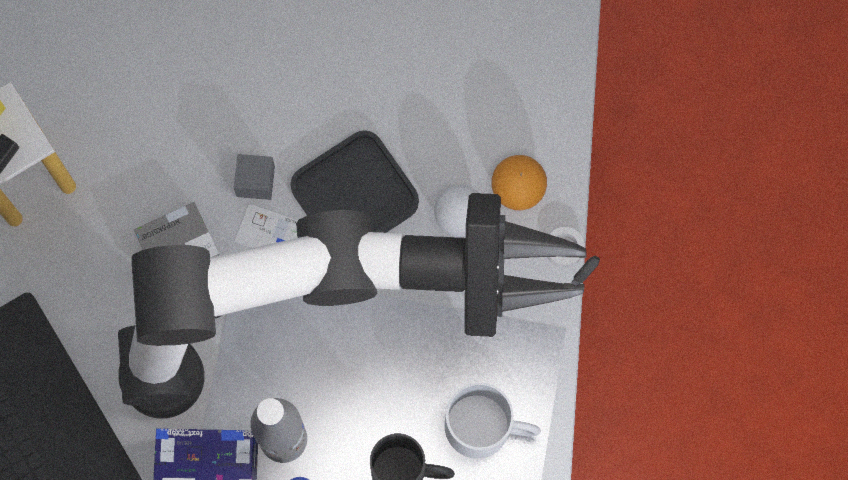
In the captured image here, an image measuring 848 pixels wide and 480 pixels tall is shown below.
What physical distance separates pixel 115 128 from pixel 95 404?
0.36m

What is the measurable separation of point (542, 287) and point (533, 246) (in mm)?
65

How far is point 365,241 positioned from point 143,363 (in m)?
0.32

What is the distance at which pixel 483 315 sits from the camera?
6.299 ft

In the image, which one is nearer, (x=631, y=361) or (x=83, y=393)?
(x=83, y=393)

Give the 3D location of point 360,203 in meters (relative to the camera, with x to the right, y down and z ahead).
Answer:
(-0.082, -0.047, 2.305)

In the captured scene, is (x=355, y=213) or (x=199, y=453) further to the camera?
(x=199, y=453)

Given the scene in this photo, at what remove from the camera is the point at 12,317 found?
2254mm

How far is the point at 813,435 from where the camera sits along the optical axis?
112.98 inches

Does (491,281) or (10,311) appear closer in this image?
(491,281)

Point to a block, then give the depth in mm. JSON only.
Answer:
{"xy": [254, 176], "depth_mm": 2268}

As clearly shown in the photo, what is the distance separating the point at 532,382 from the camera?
2.25m

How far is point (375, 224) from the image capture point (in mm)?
2298

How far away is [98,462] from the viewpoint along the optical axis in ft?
7.25

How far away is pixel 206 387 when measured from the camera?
88.48 inches

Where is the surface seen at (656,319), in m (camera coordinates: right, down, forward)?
(0.380, 0.130, 2.913)

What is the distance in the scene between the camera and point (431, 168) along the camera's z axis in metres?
2.32

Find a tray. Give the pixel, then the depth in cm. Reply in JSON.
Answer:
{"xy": [357, 182], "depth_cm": 231.1}

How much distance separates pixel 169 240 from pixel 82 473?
310 mm
